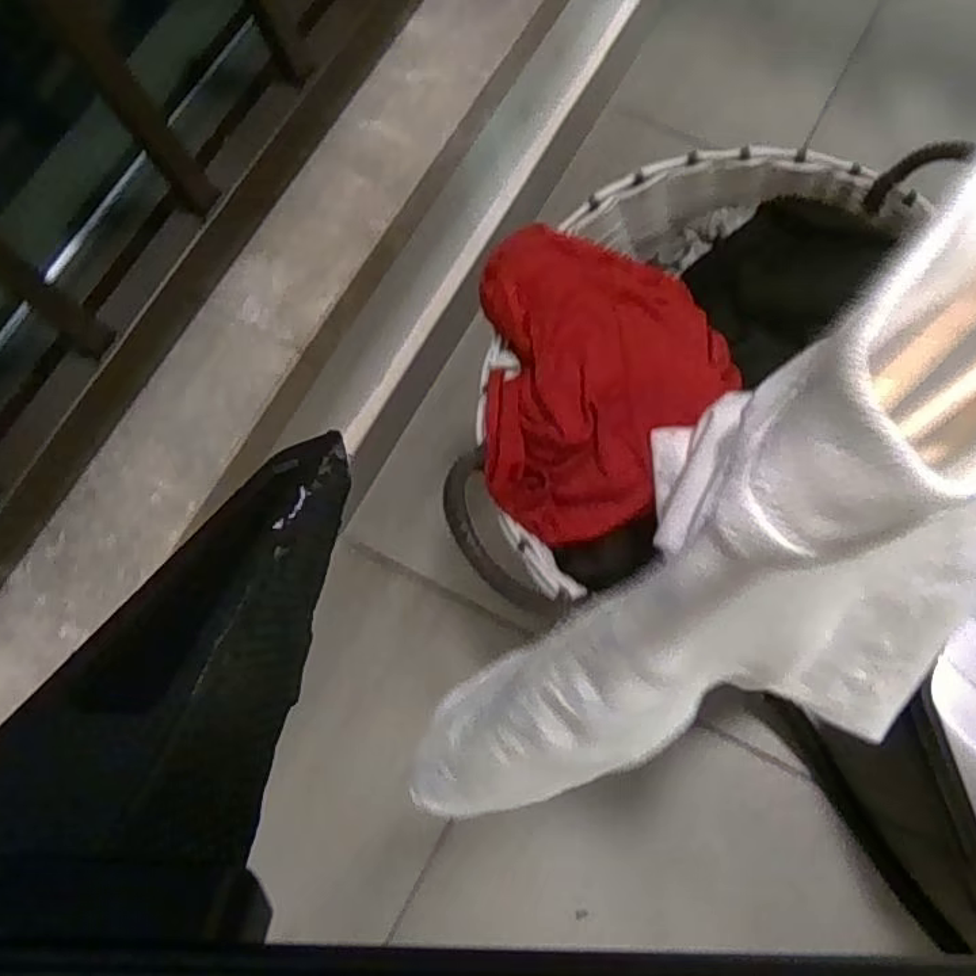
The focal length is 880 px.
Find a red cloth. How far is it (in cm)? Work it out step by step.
Position in the image: (601, 320)
Edges: (492, 495), (653, 268)
Apparent size = sqrt((653 - 492)^2 + (495 - 268)^2) = 278 px
Real size ≈ 18.7 cm
Depth = focal length * real size / apparent size = 880 * 18.7 / 278 = 59.2 cm
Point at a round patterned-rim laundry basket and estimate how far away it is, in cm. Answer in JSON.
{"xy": [636, 214], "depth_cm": 68.0}
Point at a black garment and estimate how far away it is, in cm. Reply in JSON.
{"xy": [776, 279], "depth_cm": 63.0}
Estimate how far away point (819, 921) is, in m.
0.808
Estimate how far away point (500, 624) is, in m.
0.903
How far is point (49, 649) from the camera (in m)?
0.626
